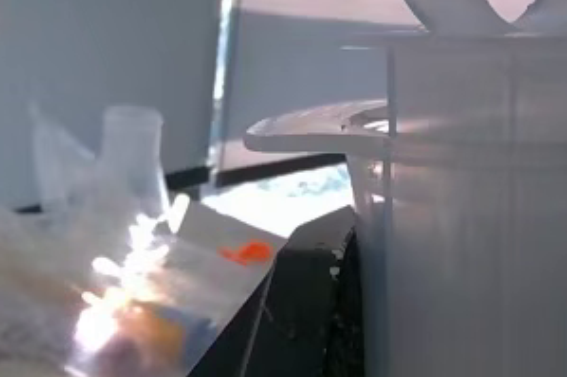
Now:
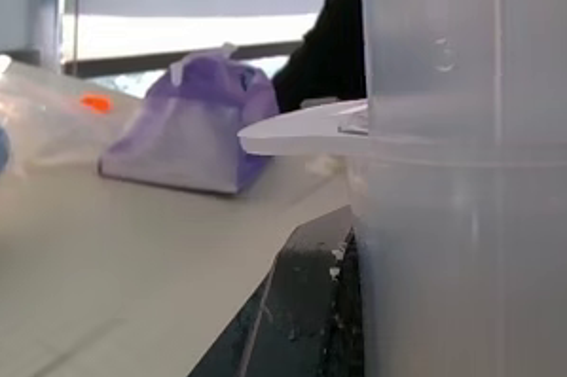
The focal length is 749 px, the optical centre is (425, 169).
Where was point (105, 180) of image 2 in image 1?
hidden
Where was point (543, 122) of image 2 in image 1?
moved
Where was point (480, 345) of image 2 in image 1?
moved
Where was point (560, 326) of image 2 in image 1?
moved
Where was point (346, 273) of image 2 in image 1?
on the gripper
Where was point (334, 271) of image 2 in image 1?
on the gripper
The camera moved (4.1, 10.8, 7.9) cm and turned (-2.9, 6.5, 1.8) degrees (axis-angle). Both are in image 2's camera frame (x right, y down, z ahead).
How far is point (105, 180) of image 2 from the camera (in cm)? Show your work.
Match in image 1: hidden, so can't triangulate
Depth by eye ≈ 50.9 cm
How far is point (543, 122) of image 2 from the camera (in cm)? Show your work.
Match in image 1: it moved, so can't triangulate
Depth by eye ≈ 7.3 cm
